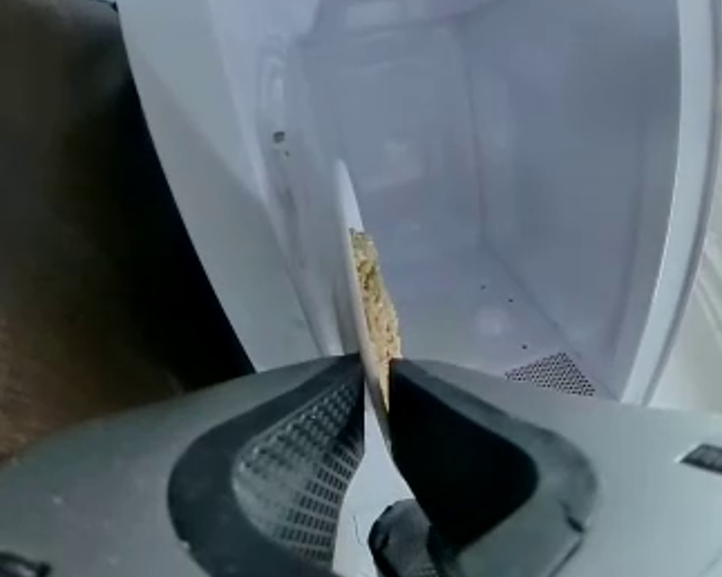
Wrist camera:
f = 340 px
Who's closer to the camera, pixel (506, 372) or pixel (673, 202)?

Pixel (673, 202)

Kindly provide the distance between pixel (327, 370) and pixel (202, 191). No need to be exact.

Around 68 mm

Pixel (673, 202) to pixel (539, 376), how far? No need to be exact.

Around 167 mm

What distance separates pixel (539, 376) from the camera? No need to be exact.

Around 251 mm

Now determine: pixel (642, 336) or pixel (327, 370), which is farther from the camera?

Pixel (642, 336)

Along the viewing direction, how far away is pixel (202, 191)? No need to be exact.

Around 99 mm

